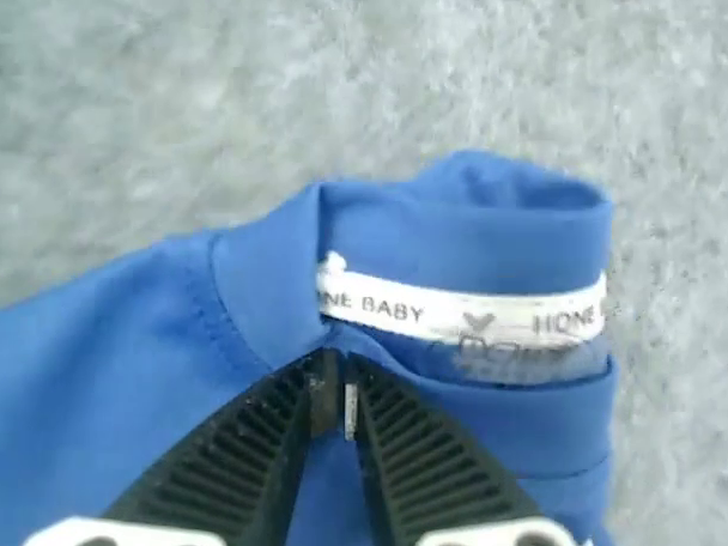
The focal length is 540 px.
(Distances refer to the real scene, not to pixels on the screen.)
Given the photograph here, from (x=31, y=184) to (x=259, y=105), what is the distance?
0.160 ft

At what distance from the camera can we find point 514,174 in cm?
12.4

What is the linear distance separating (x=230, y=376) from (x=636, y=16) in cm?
13.7

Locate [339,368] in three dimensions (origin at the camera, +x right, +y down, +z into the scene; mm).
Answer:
(-6, 22, 123)

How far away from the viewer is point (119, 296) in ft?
0.366

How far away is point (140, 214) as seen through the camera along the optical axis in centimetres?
11.6

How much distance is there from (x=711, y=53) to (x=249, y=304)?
0.462ft

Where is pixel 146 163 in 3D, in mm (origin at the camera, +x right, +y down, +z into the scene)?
(-46, -23, 115)

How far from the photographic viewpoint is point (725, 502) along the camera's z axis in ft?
0.511

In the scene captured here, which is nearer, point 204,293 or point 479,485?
point 479,485

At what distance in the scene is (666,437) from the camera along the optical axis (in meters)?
0.150

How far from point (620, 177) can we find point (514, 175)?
0.038 m

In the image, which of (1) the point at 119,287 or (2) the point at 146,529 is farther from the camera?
(1) the point at 119,287

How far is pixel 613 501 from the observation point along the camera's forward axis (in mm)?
147

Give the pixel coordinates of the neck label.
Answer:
(460, 310)

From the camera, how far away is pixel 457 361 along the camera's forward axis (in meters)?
0.121

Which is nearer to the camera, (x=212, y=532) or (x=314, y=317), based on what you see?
(x=212, y=532)

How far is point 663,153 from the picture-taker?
0.145m
